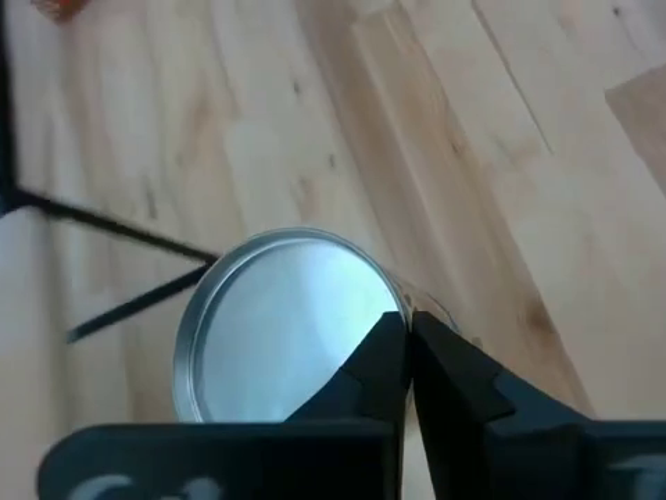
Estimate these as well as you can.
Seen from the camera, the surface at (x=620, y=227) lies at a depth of 10.0 inches.
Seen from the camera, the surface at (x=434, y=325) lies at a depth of 3.8 inches.
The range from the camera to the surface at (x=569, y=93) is 11.2 inches.
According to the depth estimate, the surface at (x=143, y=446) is 1.4 inches from the camera.
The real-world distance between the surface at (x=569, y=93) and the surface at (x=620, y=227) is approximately 3.7 inches.
